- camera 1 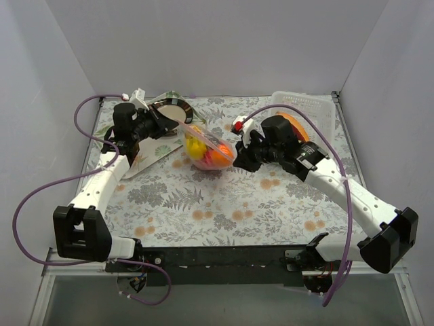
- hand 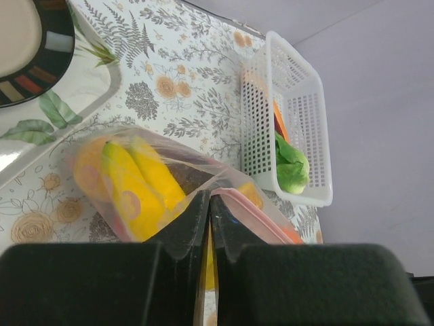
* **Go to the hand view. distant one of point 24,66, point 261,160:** point 261,160
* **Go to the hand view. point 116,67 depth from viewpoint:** 38.4 centimetres
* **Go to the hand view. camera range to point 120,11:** 41.2 centimetres
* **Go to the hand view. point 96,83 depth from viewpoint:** 36.1 centimetres
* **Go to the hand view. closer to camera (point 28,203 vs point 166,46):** point 28,203
